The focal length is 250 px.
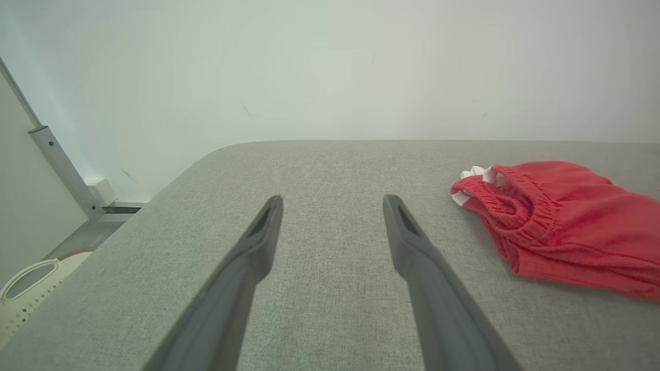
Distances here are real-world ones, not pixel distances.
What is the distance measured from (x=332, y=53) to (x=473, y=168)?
0.422m

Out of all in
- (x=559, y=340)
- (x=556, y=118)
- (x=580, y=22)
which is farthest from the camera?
(x=556, y=118)

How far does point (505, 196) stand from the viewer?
0.776 feet

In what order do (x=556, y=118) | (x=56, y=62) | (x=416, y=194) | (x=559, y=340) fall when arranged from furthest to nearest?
(x=56, y=62), (x=556, y=118), (x=416, y=194), (x=559, y=340)

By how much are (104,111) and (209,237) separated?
0.744 m

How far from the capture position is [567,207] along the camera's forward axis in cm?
20.3

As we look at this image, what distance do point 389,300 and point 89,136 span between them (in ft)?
3.351

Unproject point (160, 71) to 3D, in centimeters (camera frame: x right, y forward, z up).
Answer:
(-43.6, 63.0, 32.3)

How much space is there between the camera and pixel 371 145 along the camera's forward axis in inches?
17.90

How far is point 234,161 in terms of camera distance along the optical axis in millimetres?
445

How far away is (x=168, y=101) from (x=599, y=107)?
1.084 meters

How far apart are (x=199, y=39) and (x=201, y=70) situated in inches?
2.72

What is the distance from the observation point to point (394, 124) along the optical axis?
0.632 m

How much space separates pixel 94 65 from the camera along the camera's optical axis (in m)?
0.641

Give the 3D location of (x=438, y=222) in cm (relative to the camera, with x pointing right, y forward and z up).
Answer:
(11.7, 26.6, -2.9)

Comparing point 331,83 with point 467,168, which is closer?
point 467,168

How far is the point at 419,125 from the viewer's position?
24.65 inches

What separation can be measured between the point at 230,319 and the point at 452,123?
677 mm

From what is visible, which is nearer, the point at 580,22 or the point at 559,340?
the point at 559,340

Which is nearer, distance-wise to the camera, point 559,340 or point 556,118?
point 559,340

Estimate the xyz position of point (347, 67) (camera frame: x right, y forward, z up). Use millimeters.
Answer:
(43, 575, 299)

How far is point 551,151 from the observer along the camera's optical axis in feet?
1.278

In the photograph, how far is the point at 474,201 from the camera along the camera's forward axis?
274 mm
